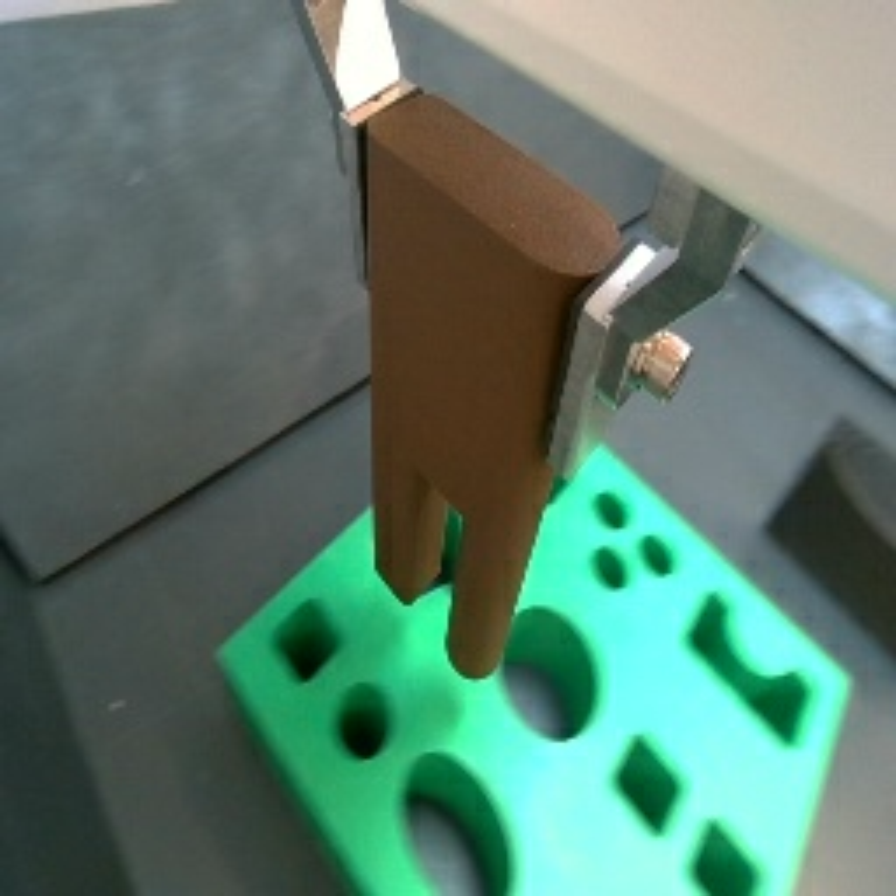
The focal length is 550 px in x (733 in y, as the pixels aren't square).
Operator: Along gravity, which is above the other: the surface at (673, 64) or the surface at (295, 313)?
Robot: surface at (673, 64)
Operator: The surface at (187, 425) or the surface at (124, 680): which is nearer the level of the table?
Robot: surface at (124, 680)
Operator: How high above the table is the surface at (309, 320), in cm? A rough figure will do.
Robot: 4
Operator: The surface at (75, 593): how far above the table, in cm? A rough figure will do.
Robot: 0
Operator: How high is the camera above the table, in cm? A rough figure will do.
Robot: 29
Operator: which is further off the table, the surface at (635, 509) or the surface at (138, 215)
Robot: surface at (138, 215)
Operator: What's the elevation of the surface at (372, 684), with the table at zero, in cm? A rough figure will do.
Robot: 5
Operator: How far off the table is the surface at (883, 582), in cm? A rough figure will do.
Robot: 3
